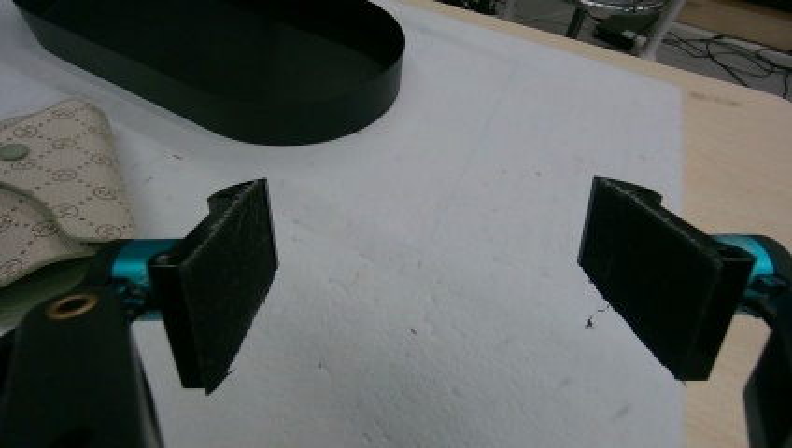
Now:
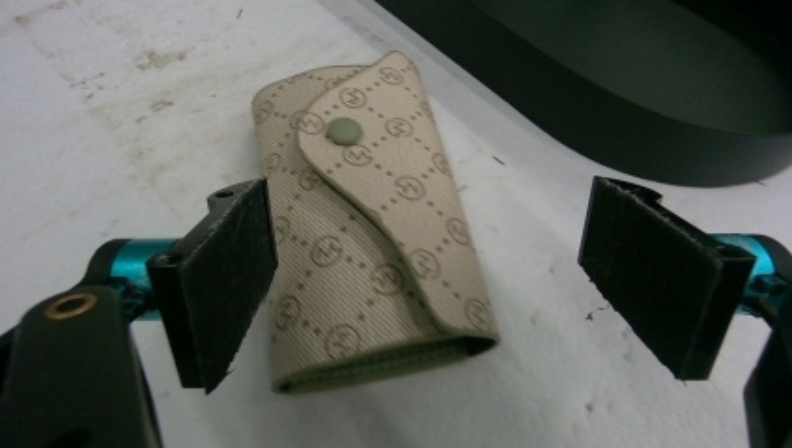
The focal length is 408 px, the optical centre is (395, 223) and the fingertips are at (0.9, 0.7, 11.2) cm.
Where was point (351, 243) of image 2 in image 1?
[20, 215]
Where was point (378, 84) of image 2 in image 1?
[49, 120]
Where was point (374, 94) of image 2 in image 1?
[45, 126]
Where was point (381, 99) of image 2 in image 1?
[51, 129]
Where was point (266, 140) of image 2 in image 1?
out of view
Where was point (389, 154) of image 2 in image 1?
[52, 159]
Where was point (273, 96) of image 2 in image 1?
out of view
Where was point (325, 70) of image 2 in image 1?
[12, 119]
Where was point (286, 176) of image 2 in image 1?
out of view
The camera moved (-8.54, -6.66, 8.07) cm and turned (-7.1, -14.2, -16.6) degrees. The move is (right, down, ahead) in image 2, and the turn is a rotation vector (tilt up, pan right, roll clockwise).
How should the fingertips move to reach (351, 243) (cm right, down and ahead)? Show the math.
In image 1: (20, 215)
Lens distortion: small
Without the rotation = (20, 215) rotated by (7.1, 14.2, 16.6) degrees = (189, 91)
Shift in x = 189 - 351 = -162 px
Pixels from centre = 189 - 395 = -206 px
Depth = (focal length * move right - pixels from centre * move ahead) / shift = (408 * (-8.54) - (-206) * 8.07) / (-162) = (-3484.32 - (-1662.42)) / (-162) = -1821.9 / (-162) = 11.2 cm
Right of the camera = (x - centre x) * depth / focal length = (351 - 395) * 11.2 / 408 = -1.2 cm
Down from the camera = (y - centre y) * depth / focal length = (243 - 223) * 11.2 / 408 = 0.5 cm
From the fingertips = (right, down, depth) - fingertips = (-1.2, 0.5, 11.2) - (0.9, 0.7, 11.2) = (-2.1, -0.2, 0.0) cm
Between the fingers? maybe
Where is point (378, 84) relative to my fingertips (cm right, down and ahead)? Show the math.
In image 1: (49, 120)
Lens distortion: small
Without the rotation = (49, 120) rotated by (7.1, 14.2, 16.6) degrees = (226, 11)
Shift in x = 226 - 378 = -152 px
Pixels from centre = 226 - 395 = -169 px
Depth = (focal length * move right - pixels from centre * move ahead) / shift = (408 * (-8.54) - (-169) * 8.07) / (-152) = (-3484.32 - (-1363.83)) / (-152) = -2120.49 / (-152) = 14.0 cm
Right of the camera = (x - centre x) * depth / focal length = (378 - 395) * 14.0 / 408 = -0.6 cm
Down from the camera = (y - centre y) * depth / focal length = (84 - 223) * 14.0 / 408 = -4.8 cm
From the fingertips = (right, down, depth) - fingertips = (-0.6, -4.8, 14.0) - (0.9, 0.7, 11.2) = (-1.5, -5.5, 2.8) cm
Between the fingers? no
